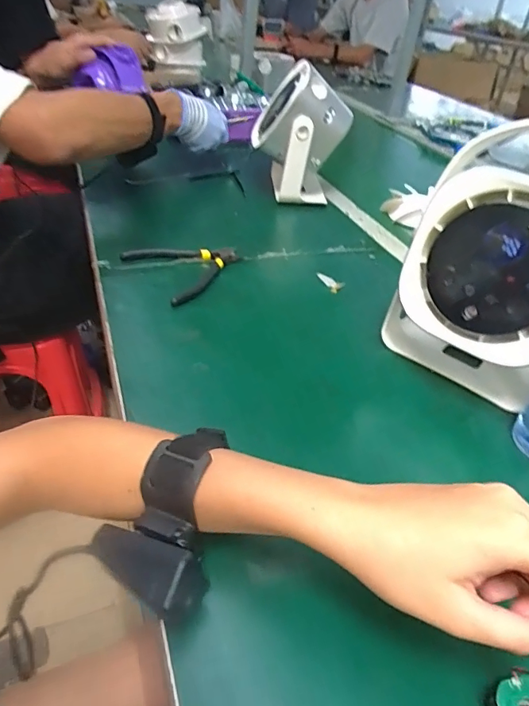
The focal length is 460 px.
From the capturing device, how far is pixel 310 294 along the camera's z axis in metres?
0.566

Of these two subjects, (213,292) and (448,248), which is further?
(213,292)

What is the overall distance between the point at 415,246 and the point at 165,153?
75.8 centimetres

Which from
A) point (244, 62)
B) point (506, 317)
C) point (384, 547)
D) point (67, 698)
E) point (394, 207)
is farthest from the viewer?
point (244, 62)

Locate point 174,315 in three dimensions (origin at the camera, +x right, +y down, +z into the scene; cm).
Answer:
(-9.5, -4.0, 48.8)

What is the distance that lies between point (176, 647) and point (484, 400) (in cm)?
33.4

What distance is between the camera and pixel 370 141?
1.356 m

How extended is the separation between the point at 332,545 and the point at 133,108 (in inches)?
25.12

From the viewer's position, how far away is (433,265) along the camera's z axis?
15.94 inches

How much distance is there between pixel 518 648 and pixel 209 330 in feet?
1.199

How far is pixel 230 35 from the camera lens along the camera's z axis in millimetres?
2435

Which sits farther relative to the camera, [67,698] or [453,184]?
[67,698]

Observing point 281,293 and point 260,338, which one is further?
point 281,293

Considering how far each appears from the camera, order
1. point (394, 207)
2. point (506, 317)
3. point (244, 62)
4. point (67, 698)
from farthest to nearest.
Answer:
point (244, 62) > point (394, 207) > point (67, 698) > point (506, 317)

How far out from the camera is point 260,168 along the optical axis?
907 mm

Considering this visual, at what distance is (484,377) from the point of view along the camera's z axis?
456 millimetres

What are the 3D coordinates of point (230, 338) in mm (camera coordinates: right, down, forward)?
(-36, -16, 491)

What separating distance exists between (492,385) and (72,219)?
23.88 inches

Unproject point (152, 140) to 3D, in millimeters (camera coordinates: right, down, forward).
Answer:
(-169, -320, 700)

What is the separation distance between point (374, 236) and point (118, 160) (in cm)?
41.3

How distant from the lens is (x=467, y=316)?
39.1cm

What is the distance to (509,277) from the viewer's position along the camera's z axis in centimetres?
36.7

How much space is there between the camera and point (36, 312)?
2.725ft
